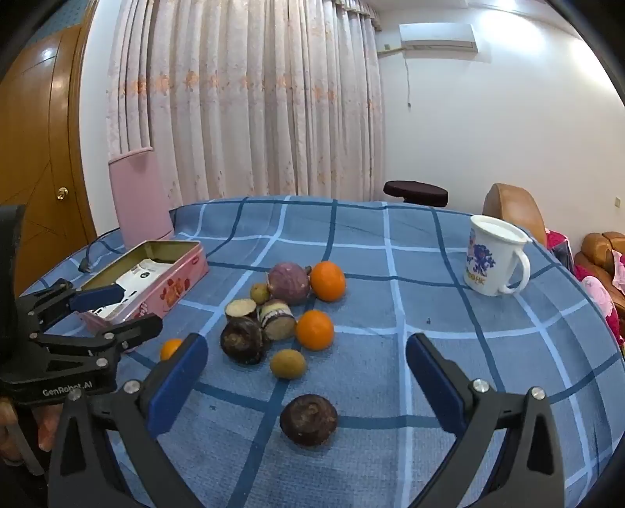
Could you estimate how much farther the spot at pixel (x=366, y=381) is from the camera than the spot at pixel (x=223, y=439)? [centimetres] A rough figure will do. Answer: 5 cm.
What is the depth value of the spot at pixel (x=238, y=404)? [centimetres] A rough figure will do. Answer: 17 cm, roughly.
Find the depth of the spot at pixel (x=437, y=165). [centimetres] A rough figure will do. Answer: The depth is 203 cm.
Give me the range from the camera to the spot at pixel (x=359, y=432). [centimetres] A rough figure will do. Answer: I'd say 14 cm.
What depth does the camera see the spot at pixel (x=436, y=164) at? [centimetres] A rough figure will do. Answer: Somewhere near 204 cm.
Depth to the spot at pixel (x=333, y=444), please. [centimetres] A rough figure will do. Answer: It's roughly 14 cm from the lens.
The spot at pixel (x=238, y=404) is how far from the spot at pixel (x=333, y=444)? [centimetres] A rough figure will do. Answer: The distance is about 8 cm.
